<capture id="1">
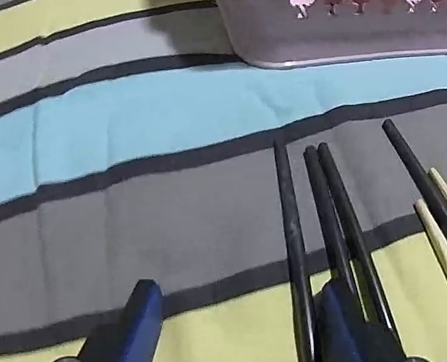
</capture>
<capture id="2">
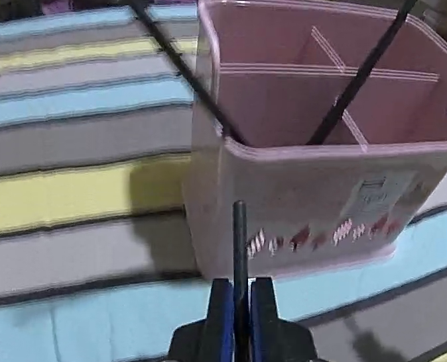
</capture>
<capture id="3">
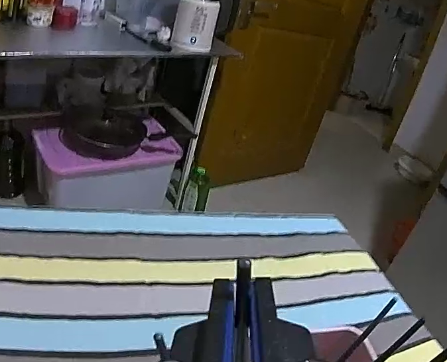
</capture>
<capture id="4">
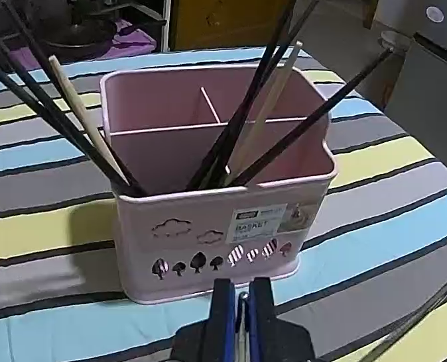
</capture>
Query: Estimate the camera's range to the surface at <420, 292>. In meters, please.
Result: 0.323
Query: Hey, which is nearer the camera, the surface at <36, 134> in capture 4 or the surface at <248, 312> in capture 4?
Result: surface at <248, 312> in capture 4
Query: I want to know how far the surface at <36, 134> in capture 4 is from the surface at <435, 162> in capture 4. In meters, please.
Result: 0.473
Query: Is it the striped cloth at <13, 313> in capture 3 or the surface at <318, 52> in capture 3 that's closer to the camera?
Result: striped cloth at <13, 313> in capture 3
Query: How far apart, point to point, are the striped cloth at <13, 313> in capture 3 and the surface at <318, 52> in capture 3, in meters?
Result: 1.832
